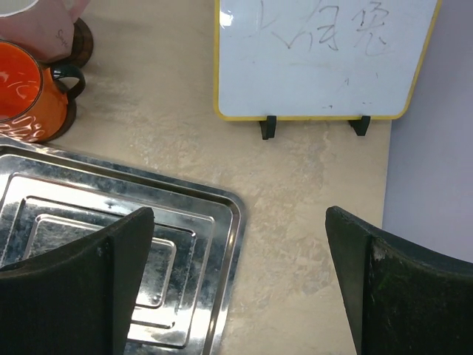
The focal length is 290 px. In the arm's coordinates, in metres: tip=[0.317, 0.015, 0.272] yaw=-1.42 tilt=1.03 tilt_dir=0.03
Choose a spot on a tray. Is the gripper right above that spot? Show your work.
Tray: pixel (61, 195)
Going straight down, the gripper lands at: (206, 215)
Offset right in the picture ≈ -0.185 m
Offset up in the picture ≈ 0.025 m
Picture right, in the arm's axes = (cos(yaw), sin(yaw)) = (cos(-1.42), sin(-1.42)) = (0.150, -0.989)
Picture up, in the arm's axes = (-sin(yaw), cos(yaw)) = (0.989, 0.150)
Move = offset right · picture right + offset up · picture up = -0.185 · (0.150, -0.989) + 0.025 · (0.989, 0.150) = (-0.003, 0.187) m
Goal = tip + move = (0.317, 0.015) + (-0.003, 0.187) = (0.314, 0.202) m
Length of the move = √((-0.003)² + 0.187²) = 0.187 m
Lined up (within 0.02 m)? 0.187 ≥ 0.02, so no
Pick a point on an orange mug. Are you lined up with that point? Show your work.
Orange mug: pixel (33, 103)
Going straight down, the gripper lands at: (206, 215)
Offset right in the picture ≈ -0.180 m
Offset up in the picture ≈ 0.111 m
Picture right, in the arm's axes = (cos(yaw), sin(yaw)) = (cos(-1.42), sin(-1.42)) = (0.150, -0.989)
Picture up, in the arm's axes = (-sin(yaw), cos(yaw)) = (0.989, 0.150)
Move = offset right · picture right + offset up · picture up = -0.180 · (0.150, -0.989) + 0.111 · (0.989, 0.150) = (0.083, 0.195) m
Goal = tip + move = (0.317, 0.015) + (0.083, 0.195) = (0.400, 0.210) m
Length of the move = √(0.083² + 0.195²) = 0.212 m
Lined up (within 0.02 m)? 0.212 ≥ 0.02, so no
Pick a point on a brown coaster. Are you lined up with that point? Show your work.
Brown coaster: pixel (83, 44)
Going straight down, the gripper lands at: (206, 215)
Offset right in the picture ≈ -0.168 m
Offset up in the picture ≈ 0.228 m
Picture right, in the arm's axes = (cos(yaw), sin(yaw)) = (cos(-1.42), sin(-1.42)) = (0.150, -0.989)
Picture up, in the arm's axes = (-sin(yaw), cos(yaw)) = (0.989, 0.150)
Move = offset right · picture right + offset up · picture up = -0.168 · (0.150, -0.989) + 0.228 · (0.989, 0.150) = (0.200, 0.200) m
Goal = tip + move = (0.317, 0.015) + (0.200, 0.200) = (0.517, 0.215) m
Length of the move = √(0.200² + 0.200²) = 0.283 m
Lined up (within 0.02 m)? 0.283 ≥ 0.02, so no
